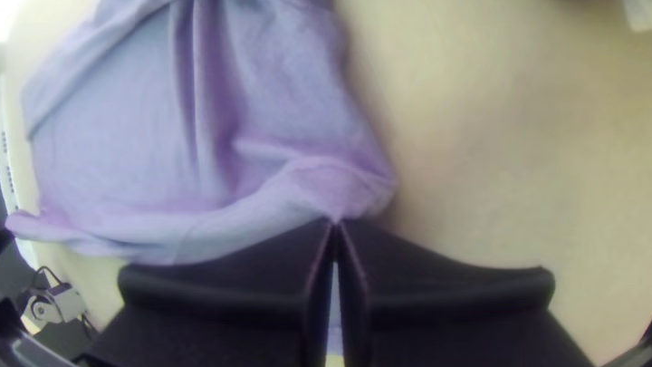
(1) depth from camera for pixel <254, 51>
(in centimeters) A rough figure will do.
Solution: Approx. 16 centimeters.
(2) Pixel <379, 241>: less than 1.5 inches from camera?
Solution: No.
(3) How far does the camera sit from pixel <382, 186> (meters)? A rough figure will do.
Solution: Approx. 0.16 meters.
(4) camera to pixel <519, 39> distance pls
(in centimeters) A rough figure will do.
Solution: Approx. 12 centimeters.
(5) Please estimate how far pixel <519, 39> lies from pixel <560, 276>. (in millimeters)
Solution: Approx. 144 millimeters.
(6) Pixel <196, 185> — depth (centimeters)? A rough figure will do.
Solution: Approx. 20 centimeters.
